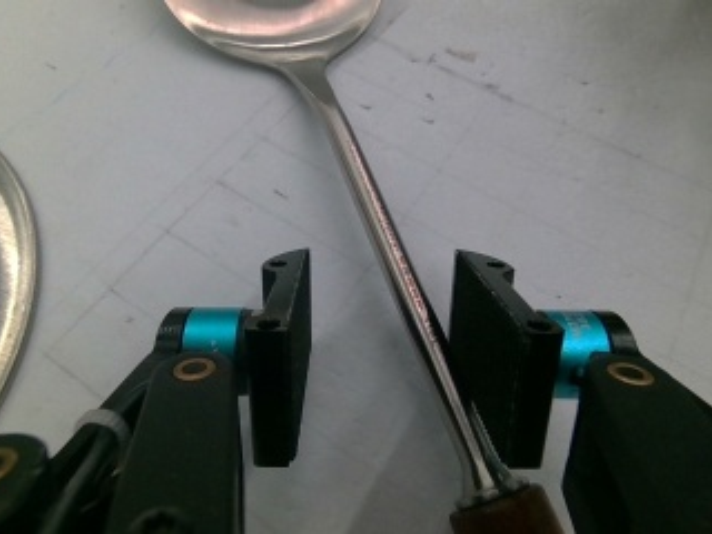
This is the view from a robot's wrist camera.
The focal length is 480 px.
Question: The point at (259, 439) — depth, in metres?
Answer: 0.072 metres

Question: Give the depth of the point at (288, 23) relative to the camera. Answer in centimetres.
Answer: 16.0 centimetres

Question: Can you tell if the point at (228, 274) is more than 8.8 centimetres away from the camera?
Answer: Yes

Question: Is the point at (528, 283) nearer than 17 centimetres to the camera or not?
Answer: Yes

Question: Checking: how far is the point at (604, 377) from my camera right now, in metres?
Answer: 0.066 metres

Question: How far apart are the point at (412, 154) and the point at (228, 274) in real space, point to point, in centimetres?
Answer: 6.4 centimetres

